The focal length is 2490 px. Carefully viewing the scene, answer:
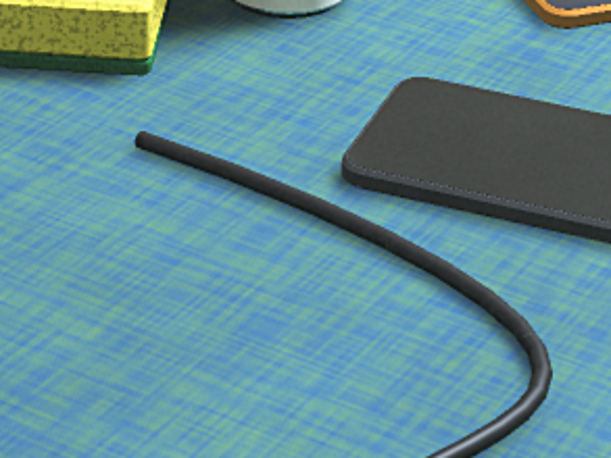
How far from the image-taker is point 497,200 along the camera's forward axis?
2.791ft

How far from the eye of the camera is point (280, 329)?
2.607 ft

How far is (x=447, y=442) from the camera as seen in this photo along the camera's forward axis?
0.747m

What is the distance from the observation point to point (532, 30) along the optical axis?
97.5 centimetres

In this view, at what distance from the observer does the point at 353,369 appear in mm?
777
